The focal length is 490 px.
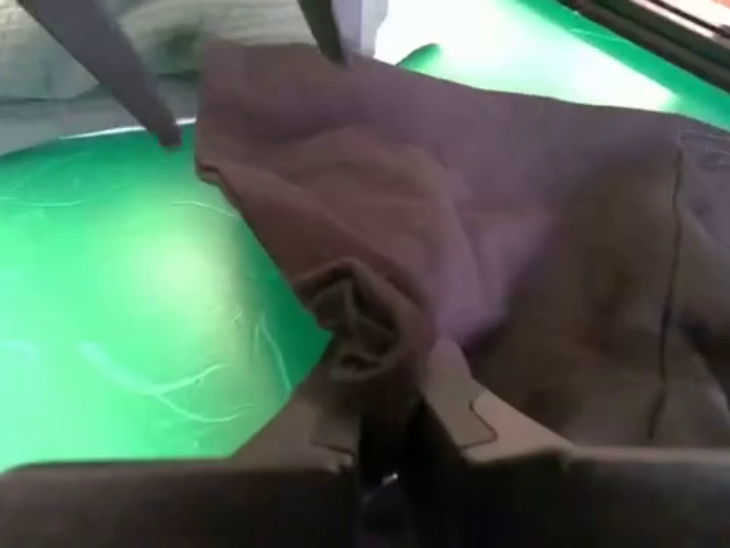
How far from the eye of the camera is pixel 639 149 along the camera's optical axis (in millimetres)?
216

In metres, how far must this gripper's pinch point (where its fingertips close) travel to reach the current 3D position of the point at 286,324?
0.08

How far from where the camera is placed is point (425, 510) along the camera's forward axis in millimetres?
78

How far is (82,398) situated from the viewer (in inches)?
6.44

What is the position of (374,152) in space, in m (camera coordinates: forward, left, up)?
(0.179, -0.003, 0.043)

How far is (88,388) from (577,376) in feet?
0.54

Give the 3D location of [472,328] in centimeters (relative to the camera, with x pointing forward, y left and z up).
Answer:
(16.2, -3.4, -1.7)

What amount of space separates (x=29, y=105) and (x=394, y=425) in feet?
0.73

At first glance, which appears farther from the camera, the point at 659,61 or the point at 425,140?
the point at 659,61

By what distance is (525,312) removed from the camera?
17.8 cm

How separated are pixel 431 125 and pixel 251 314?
3.99 inches

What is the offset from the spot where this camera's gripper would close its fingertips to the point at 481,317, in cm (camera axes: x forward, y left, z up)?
(5.6, -3.6, 0.5)

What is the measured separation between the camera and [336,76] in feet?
0.61

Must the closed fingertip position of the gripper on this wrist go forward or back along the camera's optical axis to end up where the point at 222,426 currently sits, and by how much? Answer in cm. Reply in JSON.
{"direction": "forward", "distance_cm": 5.2}

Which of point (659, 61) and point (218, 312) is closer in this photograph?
point (218, 312)

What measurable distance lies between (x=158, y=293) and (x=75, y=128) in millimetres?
100

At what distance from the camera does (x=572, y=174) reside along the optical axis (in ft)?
0.69

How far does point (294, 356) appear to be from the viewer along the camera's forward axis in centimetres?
17.7

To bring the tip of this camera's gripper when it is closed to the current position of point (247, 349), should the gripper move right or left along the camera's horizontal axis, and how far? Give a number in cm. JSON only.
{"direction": "left", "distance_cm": 4.6}

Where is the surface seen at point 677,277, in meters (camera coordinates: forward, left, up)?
(0.179, -0.108, -0.001)

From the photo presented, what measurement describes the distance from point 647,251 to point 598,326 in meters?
0.04

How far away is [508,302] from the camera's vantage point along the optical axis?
0.18 m

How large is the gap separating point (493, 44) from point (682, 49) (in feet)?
0.34

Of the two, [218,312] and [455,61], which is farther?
[455,61]

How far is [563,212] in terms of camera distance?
203 millimetres
